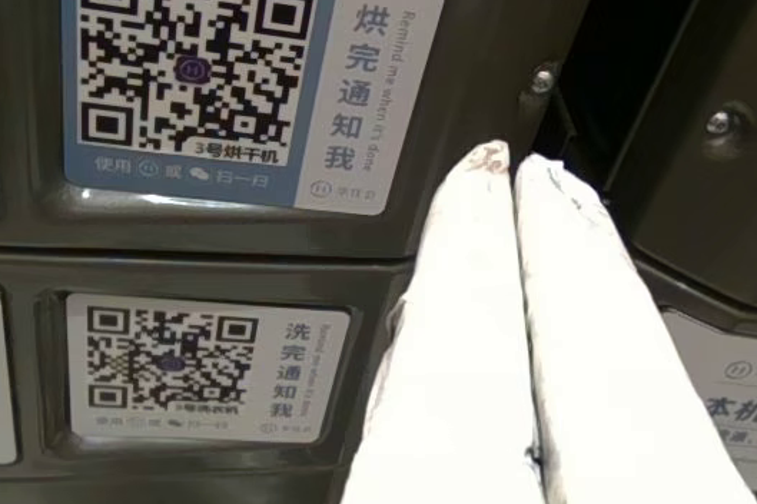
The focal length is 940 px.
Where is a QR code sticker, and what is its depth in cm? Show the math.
Location: (192, 37)
Edges: (79, 48), (303, 78)
Size in the image = √((303 − 79)² + (78 − 48)²) = 226 px
Physical size ≈ 6.1 cm
Depth = focal length × physical size / size in the image = 940 × 6.1 / 226 = 25.4 cm
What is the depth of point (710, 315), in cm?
36.8
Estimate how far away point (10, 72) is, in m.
0.25
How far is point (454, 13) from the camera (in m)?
0.26
